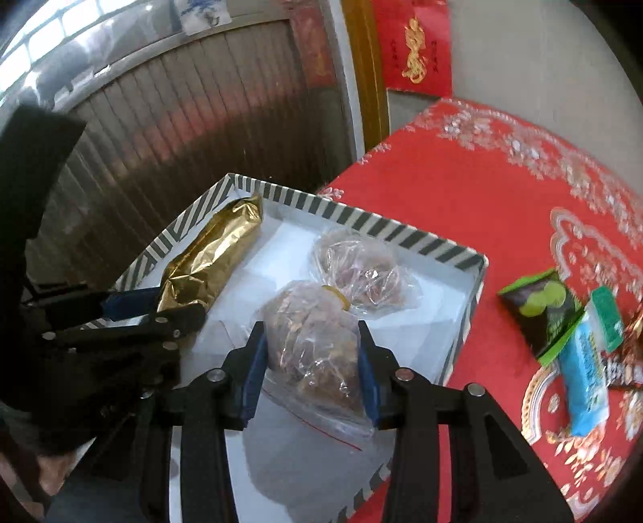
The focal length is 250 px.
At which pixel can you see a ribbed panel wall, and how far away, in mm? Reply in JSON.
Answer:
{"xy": [200, 132], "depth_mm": 306}

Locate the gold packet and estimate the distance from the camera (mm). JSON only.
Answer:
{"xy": [212, 257], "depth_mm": 169}

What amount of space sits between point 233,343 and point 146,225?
268 millimetres

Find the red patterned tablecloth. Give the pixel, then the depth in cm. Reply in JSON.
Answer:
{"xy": [462, 193], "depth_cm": 19.4}

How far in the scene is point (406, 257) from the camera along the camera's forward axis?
5.74 inches

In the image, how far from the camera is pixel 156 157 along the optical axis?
0.27m

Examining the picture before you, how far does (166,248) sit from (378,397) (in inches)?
8.02

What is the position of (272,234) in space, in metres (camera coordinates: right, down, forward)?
(-0.029, -0.024, 0.200)

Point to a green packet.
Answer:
(538, 309)

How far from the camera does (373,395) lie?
6.8cm

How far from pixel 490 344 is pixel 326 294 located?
0.354 ft

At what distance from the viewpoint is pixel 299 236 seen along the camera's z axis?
0.628ft

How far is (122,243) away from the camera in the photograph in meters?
0.28

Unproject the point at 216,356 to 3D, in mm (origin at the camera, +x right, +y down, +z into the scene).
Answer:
(-61, 61, 148)

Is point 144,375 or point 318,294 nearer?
point 144,375

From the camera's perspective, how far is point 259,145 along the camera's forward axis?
15.51 inches

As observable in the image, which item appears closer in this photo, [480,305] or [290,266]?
[480,305]

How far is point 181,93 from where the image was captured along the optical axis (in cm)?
24.9

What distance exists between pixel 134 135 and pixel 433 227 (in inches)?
14.21

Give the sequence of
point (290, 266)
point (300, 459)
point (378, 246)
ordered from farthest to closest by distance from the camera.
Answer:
point (290, 266)
point (378, 246)
point (300, 459)

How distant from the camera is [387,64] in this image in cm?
41.8
